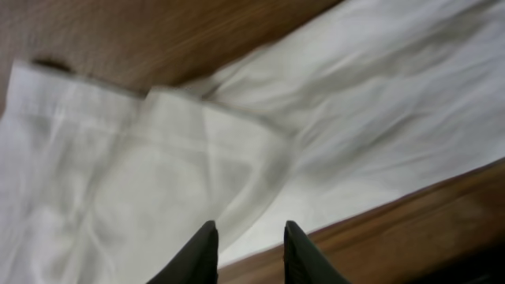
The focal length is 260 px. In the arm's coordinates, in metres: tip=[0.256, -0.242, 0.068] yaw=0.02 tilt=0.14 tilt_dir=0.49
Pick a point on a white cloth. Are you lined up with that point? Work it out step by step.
White cloth: pixel (375, 87)
Where the gripper would land: (236, 147)
Gap right in the image ≈ 0.091 m
Gap up in the image ≈ 0.039 m
Image right, in the arm's axes = (cos(yaw), sin(yaw)) = (cos(0.02), sin(0.02)) = (1.000, 0.020)
Image up, in the arm's axes = (-sin(yaw), cos(yaw)) = (-0.020, 1.000)
Move = gap right · image right + gap up · image up = 0.091 · (1.000, 0.020) + 0.039 · (-0.020, 1.000) = (0.090, 0.041) m
Goal = tip + move = (0.256, -0.242) + (0.090, 0.041) = (0.346, -0.201) m
Length of the move = √(0.090² + 0.041²) = 0.099 m
Lined up (within 0.02 m)? 0.099 ≥ 0.02, so no
